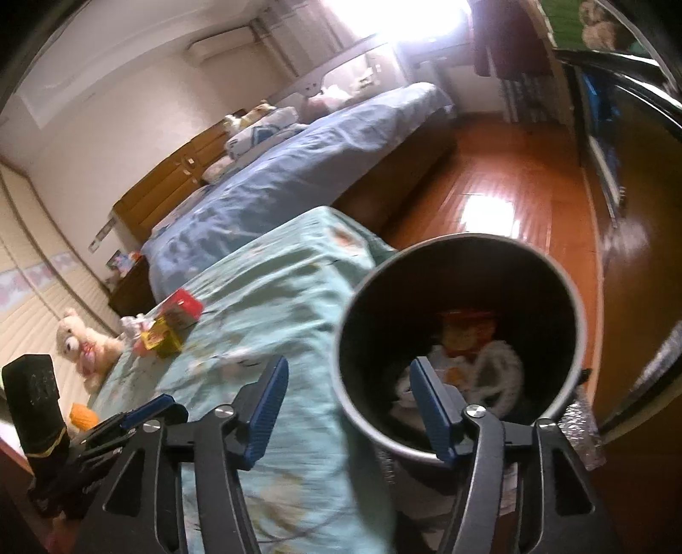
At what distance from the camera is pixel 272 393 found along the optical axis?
95 millimetres

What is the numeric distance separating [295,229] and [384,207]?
2.552 ft

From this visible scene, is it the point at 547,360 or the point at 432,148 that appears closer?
the point at 547,360

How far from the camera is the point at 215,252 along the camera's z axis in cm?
59.8

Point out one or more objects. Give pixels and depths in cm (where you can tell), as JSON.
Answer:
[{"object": "teddy bear", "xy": [81, 345]}, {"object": "round trash bin", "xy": [464, 340], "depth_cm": 26.6}]

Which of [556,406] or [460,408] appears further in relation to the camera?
[556,406]

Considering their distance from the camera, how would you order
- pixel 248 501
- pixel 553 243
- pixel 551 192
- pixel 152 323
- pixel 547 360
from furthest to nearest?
pixel 551 192 → pixel 553 243 → pixel 152 323 → pixel 547 360 → pixel 248 501

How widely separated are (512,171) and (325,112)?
5.111ft

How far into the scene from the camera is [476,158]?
4.206ft

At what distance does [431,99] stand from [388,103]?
14.70 inches

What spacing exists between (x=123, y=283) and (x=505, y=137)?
3.154 m

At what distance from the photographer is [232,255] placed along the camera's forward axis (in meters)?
0.440

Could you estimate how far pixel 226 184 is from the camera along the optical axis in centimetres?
137.4

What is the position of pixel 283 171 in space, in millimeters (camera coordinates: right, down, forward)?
(-185, -358, 706)

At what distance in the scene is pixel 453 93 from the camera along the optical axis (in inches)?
66.86

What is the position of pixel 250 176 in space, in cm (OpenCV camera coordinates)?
(-28.5, -34.9, 69.5)

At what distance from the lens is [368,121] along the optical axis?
89.5cm

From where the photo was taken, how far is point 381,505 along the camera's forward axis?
0.137 m
